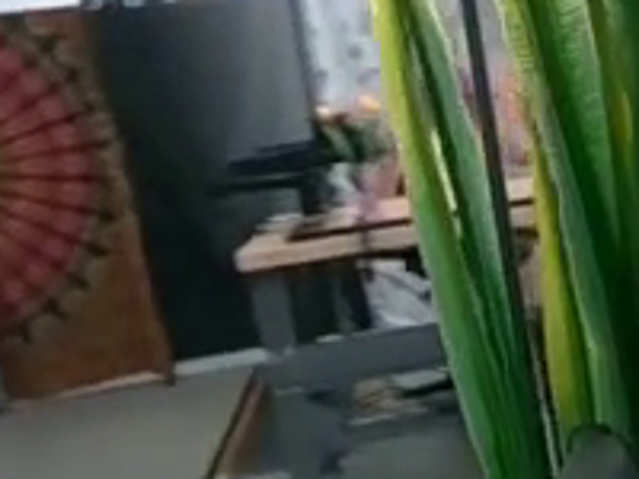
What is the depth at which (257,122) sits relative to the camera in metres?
4.85

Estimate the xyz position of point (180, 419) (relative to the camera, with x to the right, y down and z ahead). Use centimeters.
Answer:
(-52.3, 71.9, 429.1)

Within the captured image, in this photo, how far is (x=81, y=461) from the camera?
3.98 m

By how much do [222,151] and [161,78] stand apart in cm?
40.3

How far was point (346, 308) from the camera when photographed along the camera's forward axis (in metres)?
2.87

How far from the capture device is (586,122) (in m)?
0.10

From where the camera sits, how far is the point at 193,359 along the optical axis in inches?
197.15

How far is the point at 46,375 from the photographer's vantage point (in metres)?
4.99

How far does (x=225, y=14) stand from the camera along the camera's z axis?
4.80 m

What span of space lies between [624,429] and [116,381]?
5044mm

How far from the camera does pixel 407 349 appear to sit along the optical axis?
279.0 centimetres

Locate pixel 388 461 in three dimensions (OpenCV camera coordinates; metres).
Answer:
(0.222, 0.709, 3.312)

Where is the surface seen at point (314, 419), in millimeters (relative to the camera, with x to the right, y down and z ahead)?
(-4, 488, 2845)

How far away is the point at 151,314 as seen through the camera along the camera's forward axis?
500.7 centimetres
